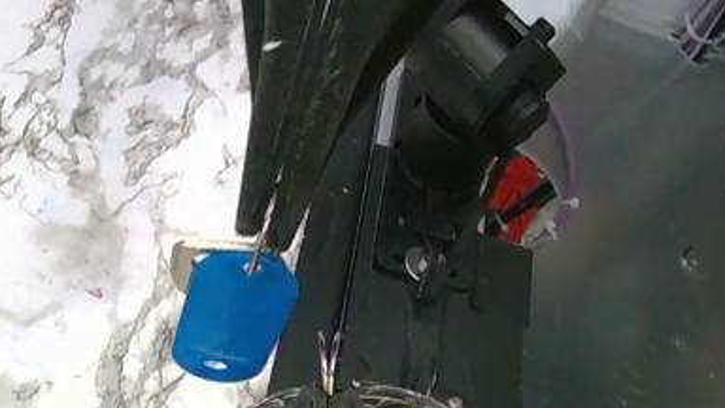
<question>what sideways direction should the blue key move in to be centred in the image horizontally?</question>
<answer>right</answer>
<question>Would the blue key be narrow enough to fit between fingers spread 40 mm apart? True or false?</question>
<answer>true</answer>
